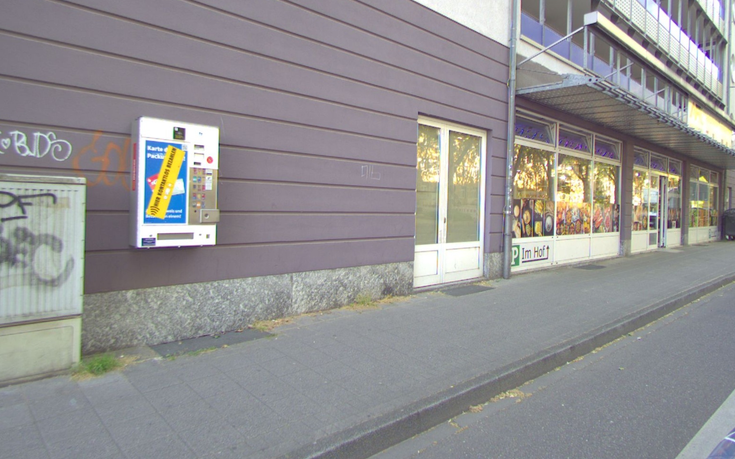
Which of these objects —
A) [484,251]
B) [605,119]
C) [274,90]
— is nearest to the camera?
[274,90]

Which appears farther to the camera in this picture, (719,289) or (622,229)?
(622,229)

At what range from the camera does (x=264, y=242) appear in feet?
16.1

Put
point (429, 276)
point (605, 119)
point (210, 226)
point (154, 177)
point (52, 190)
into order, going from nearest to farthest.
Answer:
1. point (52, 190)
2. point (154, 177)
3. point (210, 226)
4. point (429, 276)
5. point (605, 119)

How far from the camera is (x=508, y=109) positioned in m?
8.08

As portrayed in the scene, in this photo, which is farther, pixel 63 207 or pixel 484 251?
pixel 484 251

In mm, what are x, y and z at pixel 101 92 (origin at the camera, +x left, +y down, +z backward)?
(2154, -1071, -3743)

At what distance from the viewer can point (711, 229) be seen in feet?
65.8

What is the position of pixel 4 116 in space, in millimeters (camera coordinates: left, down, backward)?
(2606, -782, -3316)

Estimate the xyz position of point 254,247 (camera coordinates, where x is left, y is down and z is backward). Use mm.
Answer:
(1152, 167, -4803)

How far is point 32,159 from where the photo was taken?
345 cm

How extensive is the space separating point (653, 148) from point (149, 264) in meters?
14.8

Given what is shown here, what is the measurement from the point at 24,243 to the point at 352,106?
360 cm

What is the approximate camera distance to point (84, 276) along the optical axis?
12.3 ft

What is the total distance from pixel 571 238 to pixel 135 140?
30.2 feet

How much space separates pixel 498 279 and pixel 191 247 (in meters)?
5.23

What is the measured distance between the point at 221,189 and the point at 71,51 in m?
1.61

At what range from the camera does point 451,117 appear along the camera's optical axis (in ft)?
23.3

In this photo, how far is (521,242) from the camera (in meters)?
8.87

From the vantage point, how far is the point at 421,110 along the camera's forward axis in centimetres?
663

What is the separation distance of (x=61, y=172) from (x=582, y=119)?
9.91m

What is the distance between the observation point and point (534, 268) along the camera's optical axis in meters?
9.12

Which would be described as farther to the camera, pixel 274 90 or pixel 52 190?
pixel 274 90
